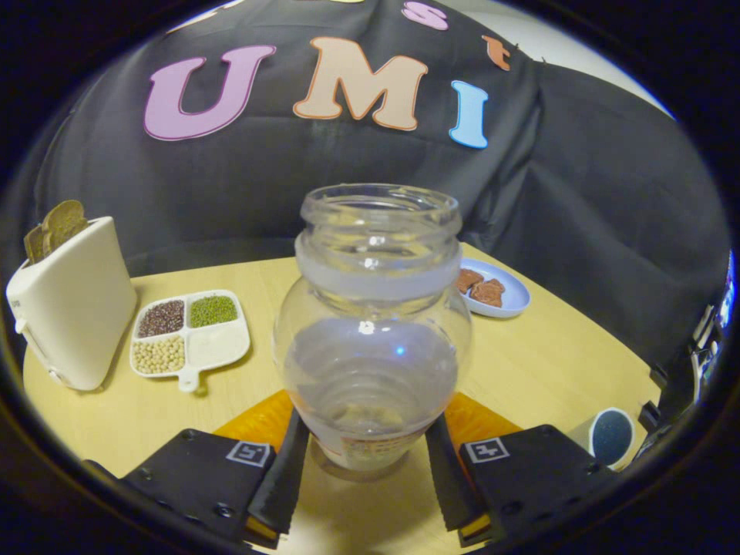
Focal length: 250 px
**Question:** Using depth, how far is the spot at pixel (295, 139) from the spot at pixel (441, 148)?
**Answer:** 42.8 cm

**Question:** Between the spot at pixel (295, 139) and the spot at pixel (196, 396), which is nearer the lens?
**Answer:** The spot at pixel (196, 396)

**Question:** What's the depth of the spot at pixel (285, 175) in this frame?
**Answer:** 50.5 cm

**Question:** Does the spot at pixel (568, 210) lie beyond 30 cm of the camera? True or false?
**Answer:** True

